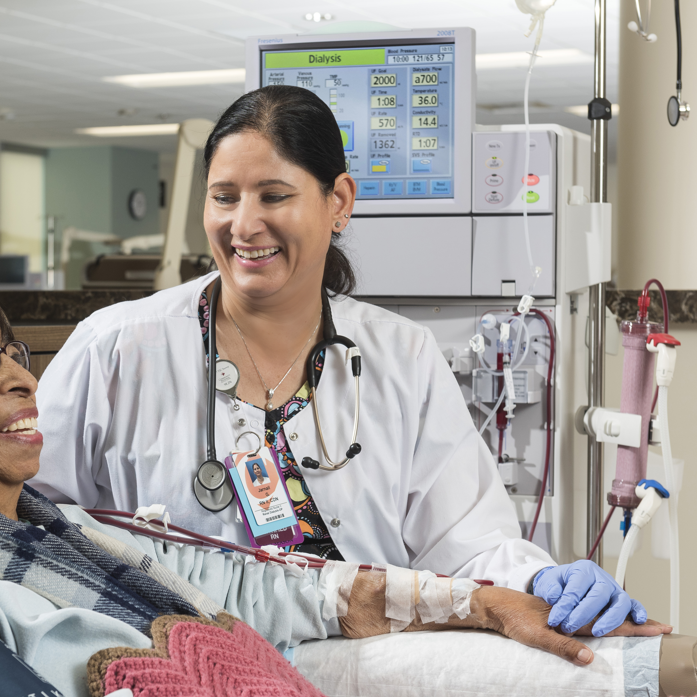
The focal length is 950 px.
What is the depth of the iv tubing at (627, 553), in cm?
183.0
